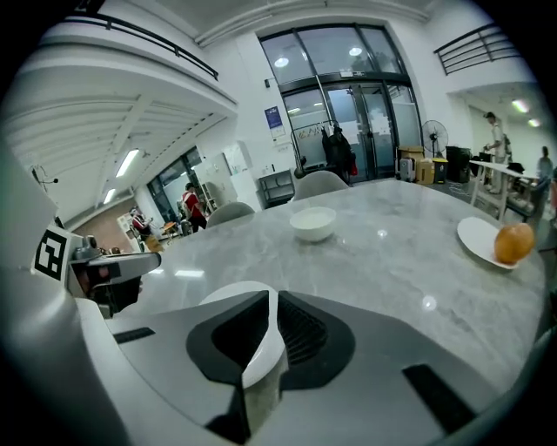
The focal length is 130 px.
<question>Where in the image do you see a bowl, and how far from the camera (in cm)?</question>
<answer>(312, 223), 26.1 centimeters</answer>
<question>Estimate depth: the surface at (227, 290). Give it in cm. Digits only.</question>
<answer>20.9</answer>
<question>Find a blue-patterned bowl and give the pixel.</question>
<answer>not found</answer>
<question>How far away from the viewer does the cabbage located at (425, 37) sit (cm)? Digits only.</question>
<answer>not in frame</answer>
